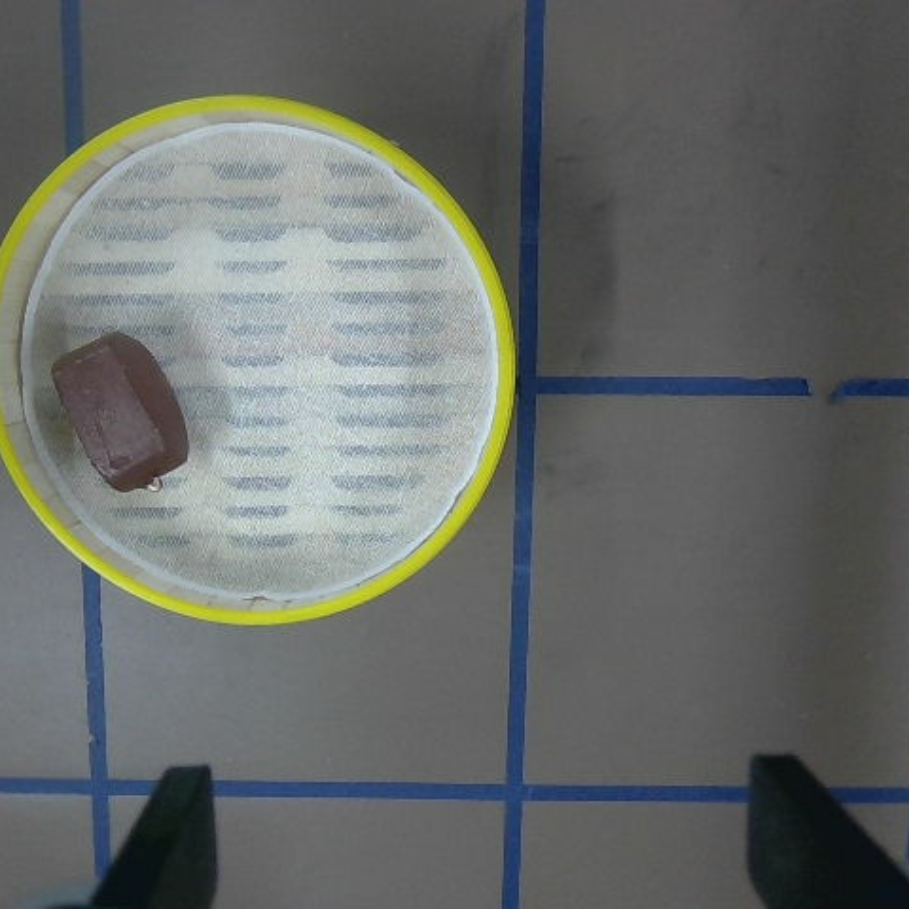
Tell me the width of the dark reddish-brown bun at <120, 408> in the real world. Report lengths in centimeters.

4.5

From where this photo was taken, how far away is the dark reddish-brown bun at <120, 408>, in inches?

14.1

